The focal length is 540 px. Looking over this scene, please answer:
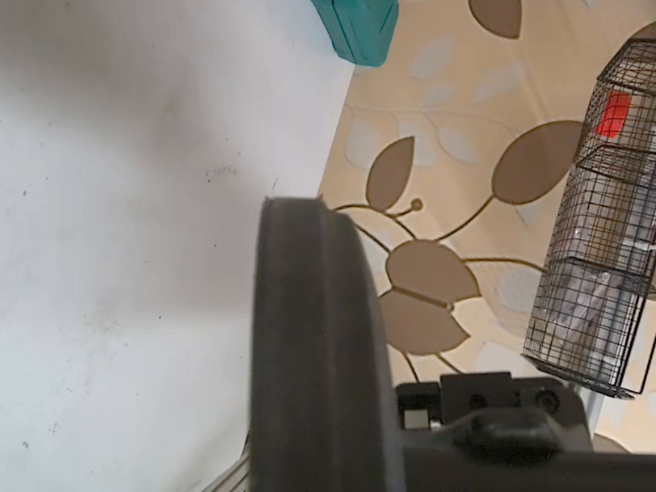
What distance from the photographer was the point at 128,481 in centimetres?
40.6

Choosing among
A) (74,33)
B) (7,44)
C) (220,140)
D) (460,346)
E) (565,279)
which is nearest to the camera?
(7,44)

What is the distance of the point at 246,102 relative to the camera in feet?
1.372

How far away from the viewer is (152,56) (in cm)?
29.0

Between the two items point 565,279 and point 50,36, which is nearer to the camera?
point 50,36

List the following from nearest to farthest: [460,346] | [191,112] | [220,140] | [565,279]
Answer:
[191,112], [220,140], [565,279], [460,346]

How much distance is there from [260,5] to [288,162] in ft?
0.591

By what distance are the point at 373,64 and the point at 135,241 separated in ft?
1.169

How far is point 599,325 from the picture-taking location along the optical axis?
57.9 cm

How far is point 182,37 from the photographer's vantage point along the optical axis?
0.311 metres

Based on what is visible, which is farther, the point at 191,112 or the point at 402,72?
the point at 402,72

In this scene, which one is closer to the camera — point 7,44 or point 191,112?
point 7,44

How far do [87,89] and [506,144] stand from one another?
61.5 cm

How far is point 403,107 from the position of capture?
2.548 feet

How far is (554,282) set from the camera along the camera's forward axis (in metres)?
0.612

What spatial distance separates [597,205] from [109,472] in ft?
1.848

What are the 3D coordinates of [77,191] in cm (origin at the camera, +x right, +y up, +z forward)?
(-12.1, 2.5, 26.3)

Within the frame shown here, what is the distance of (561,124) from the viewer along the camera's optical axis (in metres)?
0.733

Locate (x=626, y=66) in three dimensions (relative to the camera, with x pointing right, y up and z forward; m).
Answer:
(0.349, 0.196, 0.621)

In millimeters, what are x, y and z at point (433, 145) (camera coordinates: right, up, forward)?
(151, 133, 765)

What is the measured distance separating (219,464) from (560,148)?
0.580m

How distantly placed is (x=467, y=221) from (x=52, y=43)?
612 mm

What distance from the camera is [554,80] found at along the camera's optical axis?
738 millimetres
